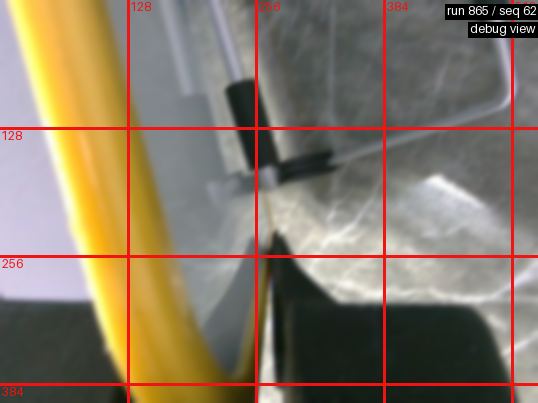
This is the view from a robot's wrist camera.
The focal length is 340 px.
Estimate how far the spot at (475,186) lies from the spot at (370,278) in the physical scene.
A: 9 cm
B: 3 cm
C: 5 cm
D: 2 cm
A
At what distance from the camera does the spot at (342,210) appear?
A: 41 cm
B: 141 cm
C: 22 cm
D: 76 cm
C
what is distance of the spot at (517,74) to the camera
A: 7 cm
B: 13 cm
B
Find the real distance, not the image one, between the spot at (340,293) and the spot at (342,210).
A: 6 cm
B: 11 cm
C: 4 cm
A
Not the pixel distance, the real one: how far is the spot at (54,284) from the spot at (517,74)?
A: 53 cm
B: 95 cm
B
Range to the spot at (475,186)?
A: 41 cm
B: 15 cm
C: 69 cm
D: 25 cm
B
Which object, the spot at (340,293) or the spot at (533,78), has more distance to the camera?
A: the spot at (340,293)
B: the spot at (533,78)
A
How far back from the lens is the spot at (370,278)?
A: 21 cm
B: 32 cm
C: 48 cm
A
